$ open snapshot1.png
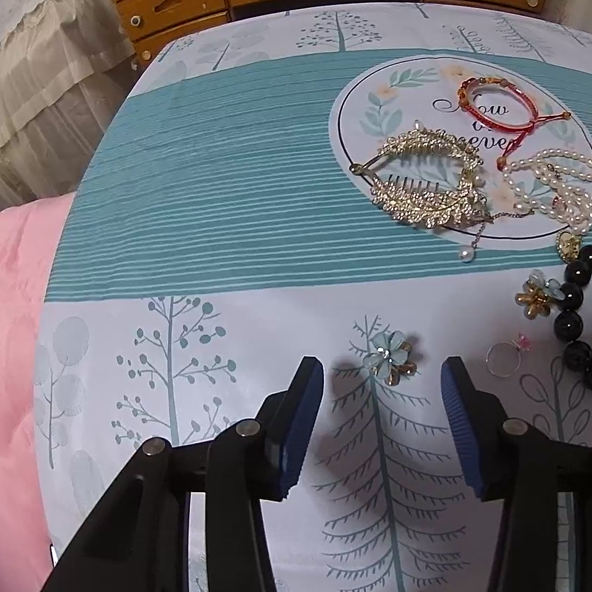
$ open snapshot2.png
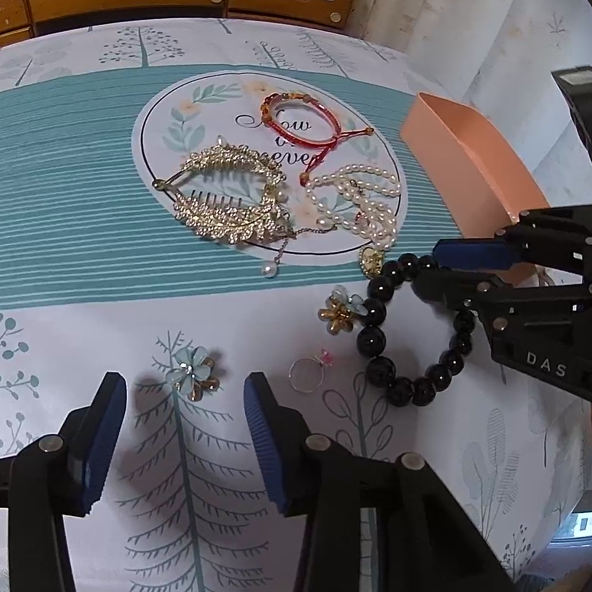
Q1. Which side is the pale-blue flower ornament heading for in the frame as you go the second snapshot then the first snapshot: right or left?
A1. right

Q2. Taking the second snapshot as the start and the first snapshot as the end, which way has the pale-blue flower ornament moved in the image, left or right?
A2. right

